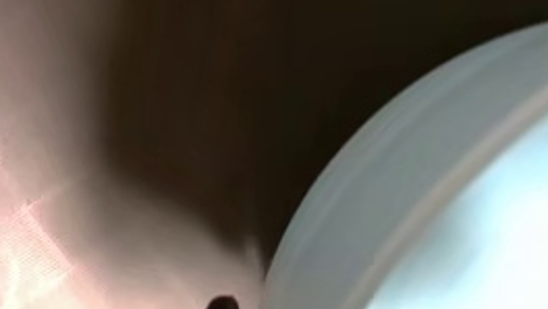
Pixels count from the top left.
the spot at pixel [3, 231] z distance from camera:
0.108 metres
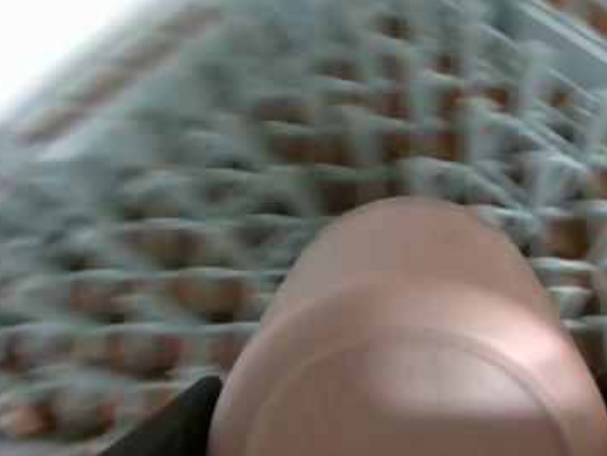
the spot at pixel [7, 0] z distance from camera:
0.420 metres
